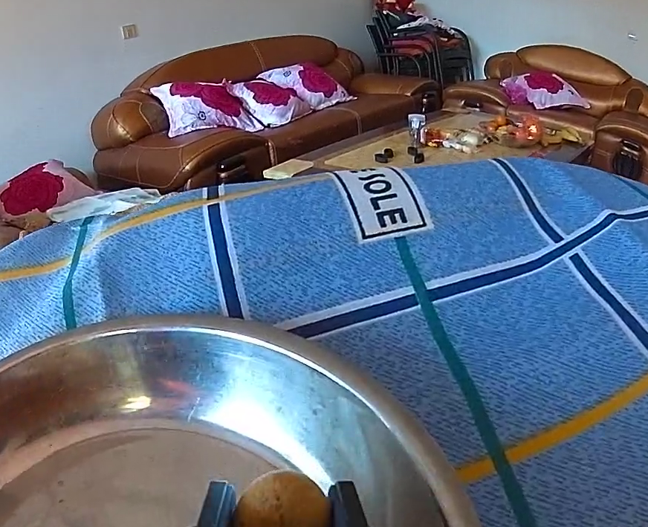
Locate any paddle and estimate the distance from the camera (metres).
Paddle not visible
